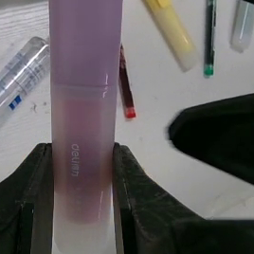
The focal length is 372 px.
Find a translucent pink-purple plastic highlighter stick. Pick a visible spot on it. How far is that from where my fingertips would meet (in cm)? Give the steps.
Where the fingertips would meet: at (87, 152), depth ≈ 14.9 cm
Translucent pink-purple plastic highlighter stick: at (85, 59), depth ≈ 11.9 cm
Forward = object depth - fingertip depth = 11.9 - 14.9 = -3.0 cm
Right of the fingertips ≈ 0.1 cm
Down from the fingertips ≈ -3.3 cm
Total distance = √(forward² + right² + down²) = √((-3.0)² + 0.1² + (-3.3)²) = 4.5 cm
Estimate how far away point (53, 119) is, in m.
0.132
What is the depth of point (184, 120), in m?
0.085
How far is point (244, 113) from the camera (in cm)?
7.8
